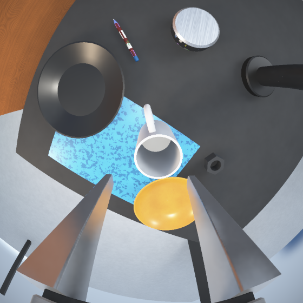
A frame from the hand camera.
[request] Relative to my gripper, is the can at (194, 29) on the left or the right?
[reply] right
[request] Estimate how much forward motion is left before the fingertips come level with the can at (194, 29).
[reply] approx. 12.8 centimeters
